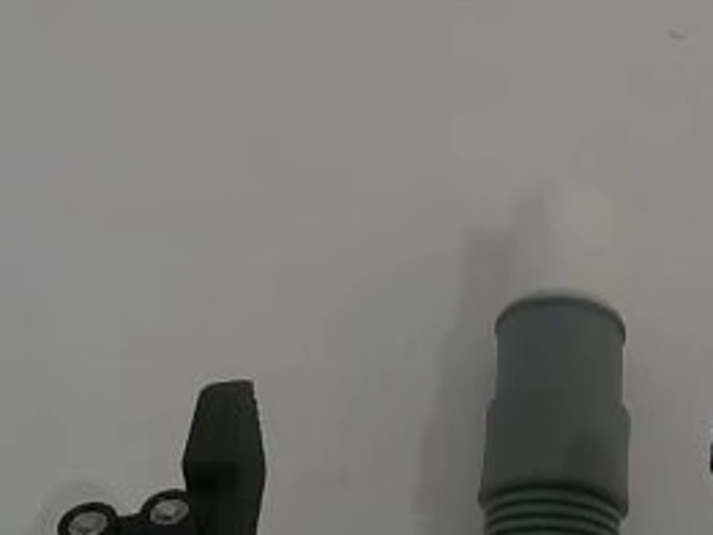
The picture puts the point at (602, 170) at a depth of 23.3 centimeters.
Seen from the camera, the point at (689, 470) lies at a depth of 19.6 centimeters.
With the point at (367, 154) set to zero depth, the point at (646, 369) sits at -4.2 centimeters.
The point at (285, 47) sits 27.2 centimeters from the camera.
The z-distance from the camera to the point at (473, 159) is 24.3 centimeters.
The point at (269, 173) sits 25.2 centimeters from the camera.
